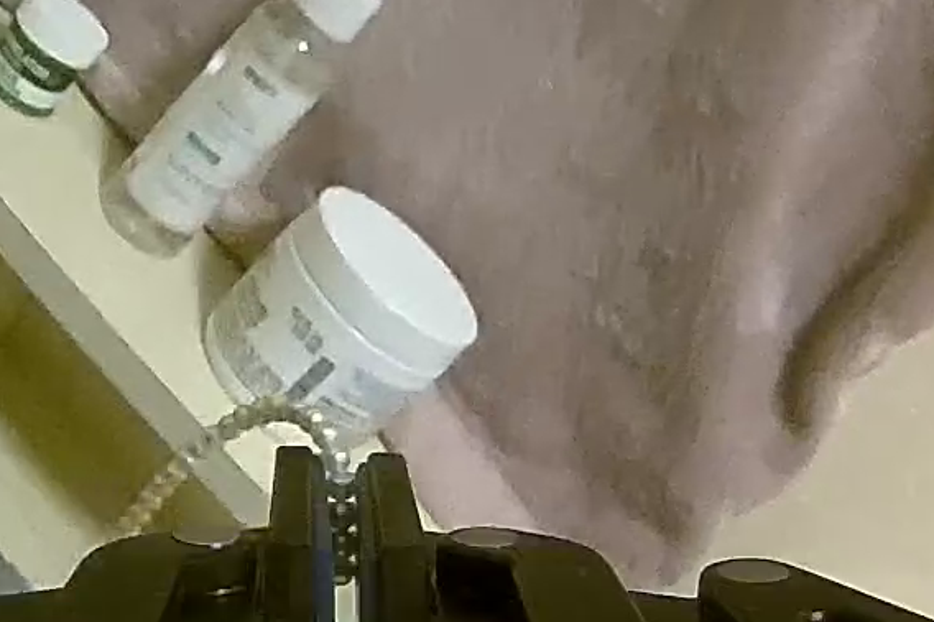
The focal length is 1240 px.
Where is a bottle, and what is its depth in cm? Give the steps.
Position in the image: (260, 84)
Endpoints: (228, 41), (308, 111)
Apparent size = √((308 − 228)² + (111 − 41)²) = 106 px
Real size ≈ 3.2 cm
Distance from the camera = focal length × real size / apparent size = 1240 × 3.2 / 106 = 37.4 cm
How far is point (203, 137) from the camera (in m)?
0.37
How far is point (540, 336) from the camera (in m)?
0.39
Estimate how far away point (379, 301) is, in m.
0.34
